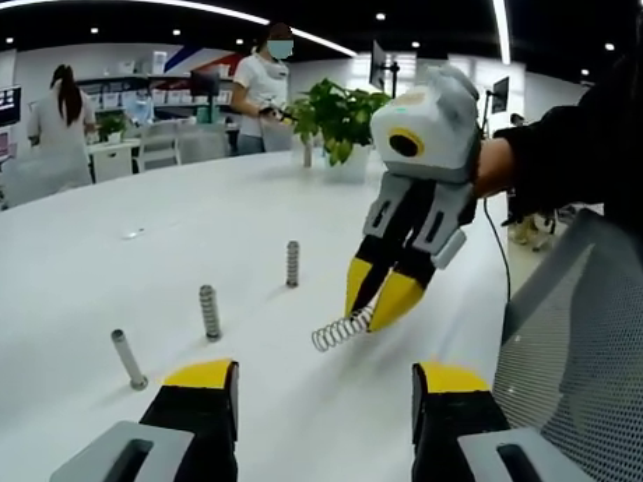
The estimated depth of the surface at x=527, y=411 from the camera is 17.6 centimetres.
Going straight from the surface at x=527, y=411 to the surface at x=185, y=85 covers 605.2 centimetres.
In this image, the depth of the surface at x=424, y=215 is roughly 22.9 centimetres.
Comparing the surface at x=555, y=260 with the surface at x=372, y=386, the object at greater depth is the surface at x=555, y=260.
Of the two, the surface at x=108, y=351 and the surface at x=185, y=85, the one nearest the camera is the surface at x=108, y=351.
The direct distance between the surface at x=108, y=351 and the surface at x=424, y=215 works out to 32.0 centimetres.
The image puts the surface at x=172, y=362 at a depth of 22.8 centimetres.
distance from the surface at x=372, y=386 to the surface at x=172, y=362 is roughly 17.7 centimetres
